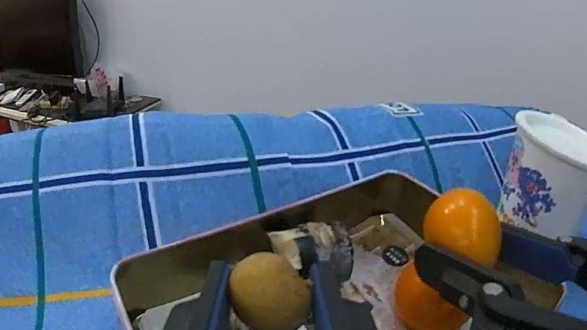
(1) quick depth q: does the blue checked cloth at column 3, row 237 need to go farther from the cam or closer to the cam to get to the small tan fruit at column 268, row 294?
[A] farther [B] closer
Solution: [B]
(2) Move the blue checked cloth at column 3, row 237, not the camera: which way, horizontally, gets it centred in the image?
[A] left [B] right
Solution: [B]
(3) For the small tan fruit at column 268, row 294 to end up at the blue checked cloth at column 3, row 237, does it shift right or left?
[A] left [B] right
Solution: [A]
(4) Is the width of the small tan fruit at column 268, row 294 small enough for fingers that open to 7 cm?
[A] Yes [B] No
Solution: [A]
